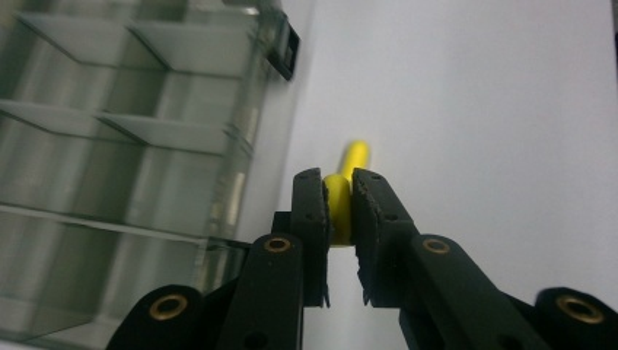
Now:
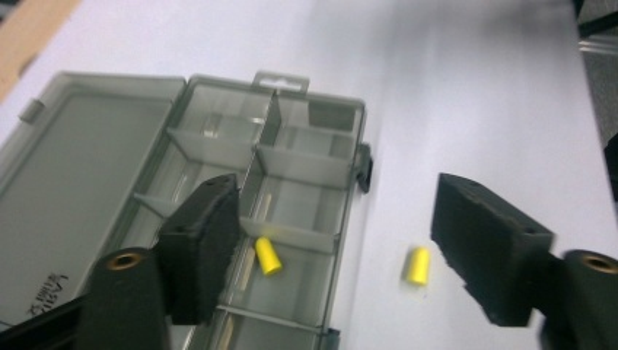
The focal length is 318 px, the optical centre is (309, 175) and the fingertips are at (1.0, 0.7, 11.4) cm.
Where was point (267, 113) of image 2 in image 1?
out of view
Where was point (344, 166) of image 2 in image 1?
[243, 39]
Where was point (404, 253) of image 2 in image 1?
[340, 151]
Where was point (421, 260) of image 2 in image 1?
[357, 157]
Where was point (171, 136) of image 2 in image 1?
[30, 25]
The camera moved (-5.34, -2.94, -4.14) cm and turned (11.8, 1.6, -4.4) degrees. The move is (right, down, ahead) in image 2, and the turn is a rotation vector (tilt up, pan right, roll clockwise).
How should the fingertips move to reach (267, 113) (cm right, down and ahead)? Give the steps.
Match in image 1: out of view, so can't triangulate
Depth ≈ 21.8 cm
Right of the camera = (x - centre x) · depth / focal length = (267 - 309) · 21.8 / 318 = -2.9 cm
Down from the camera = (y - centre y) · depth / focal length = (113 - 175) · 21.8 / 318 = -4.3 cm
Offset = (right, down, depth) - fingertips = (-2.9, -4.3, 21.8) - (1.0, 0.7, 11.4) = (-3.9, -5.0, 10.4) cm
Between the fingers? no
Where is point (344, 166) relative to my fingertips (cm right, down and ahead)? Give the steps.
Match in image 1: (243, 39)
Lens distortion: small
Corrected for the turn = (243, 39) rotated by (-11.8, -1.6, 4.4) degrees = (246, 106)
Disparity in x = 246 - 344 = -98 px
Pixels from centre = 246 - 309 = -63 px
Depth = (focal length · move right - pixels from centre · move ahead) / disparity = (318 · (-5.34) - (-63) · (-4.14)) / (-98) = (-1698.12 - 260.82) / (-98) = -1958.94 / (-98) = 20.0 cm
Right of the camera = (x - centre x) · depth / focal length = (344 - 309) · 20.0 / 318 = 2.2 cm
Down from the camera = (y - centre y) · depth / focal length = (166 - 175) · 20.0 / 318 = -0.6 cm
Offset = (right, down, depth) - fingertips = (2.2, -0.6, 20.0) - (1.0, 0.7, 11.4) = (1.2, -1.3, 8.6) cm
Between the fingers? no
